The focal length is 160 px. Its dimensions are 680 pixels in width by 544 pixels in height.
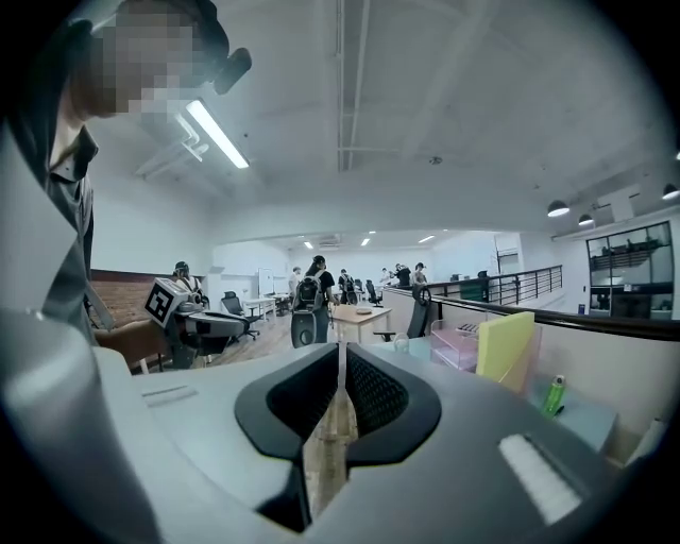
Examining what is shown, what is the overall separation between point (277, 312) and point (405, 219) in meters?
4.602

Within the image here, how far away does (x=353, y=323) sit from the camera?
1.796m

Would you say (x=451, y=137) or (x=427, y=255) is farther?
(x=427, y=255)

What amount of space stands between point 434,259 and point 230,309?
19.185 ft

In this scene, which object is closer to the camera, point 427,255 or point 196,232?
point 196,232

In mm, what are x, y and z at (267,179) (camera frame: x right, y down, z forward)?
(-1532, -1795, 2935)

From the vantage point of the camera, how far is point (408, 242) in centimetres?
480.2

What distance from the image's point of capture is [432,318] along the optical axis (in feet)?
4.122

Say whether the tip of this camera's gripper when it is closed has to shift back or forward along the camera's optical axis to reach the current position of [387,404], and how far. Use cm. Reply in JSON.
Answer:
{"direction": "back", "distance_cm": 4.5}

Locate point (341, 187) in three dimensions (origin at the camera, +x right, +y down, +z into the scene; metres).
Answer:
(0.012, -1.498, 2.912)

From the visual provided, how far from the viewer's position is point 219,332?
0.827ft

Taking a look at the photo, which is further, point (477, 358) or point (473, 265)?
point (473, 265)

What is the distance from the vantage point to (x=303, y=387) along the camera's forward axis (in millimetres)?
70

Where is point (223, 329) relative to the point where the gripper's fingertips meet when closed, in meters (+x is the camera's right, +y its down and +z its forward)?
(-0.220, 0.072, 0.152)

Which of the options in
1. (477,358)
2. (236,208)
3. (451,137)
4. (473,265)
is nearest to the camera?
(477,358)

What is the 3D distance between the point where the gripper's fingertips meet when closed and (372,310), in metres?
2.266

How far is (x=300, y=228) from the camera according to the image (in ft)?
9.586

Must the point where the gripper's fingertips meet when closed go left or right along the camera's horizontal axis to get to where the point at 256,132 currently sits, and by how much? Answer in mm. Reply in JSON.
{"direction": "left", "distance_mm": 1218}

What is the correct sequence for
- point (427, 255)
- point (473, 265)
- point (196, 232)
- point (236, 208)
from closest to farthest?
point (196, 232), point (236, 208), point (473, 265), point (427, 255)

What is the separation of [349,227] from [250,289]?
335.1cm

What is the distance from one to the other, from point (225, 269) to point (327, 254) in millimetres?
2824

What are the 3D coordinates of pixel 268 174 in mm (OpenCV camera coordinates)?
(-1456, -1816, 2812)

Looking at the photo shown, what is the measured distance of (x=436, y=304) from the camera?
1.253 meters

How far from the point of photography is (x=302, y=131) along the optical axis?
193.3cm

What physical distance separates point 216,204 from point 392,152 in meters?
3.849

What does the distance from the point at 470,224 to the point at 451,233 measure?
182.9 centimetres

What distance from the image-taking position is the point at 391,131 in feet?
6.695
